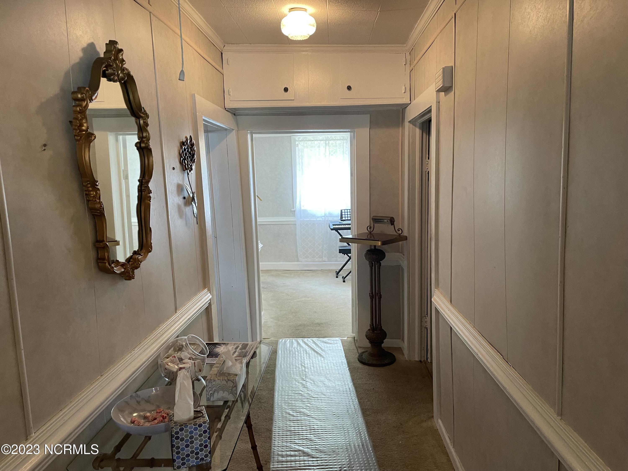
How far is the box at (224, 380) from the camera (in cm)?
200.3
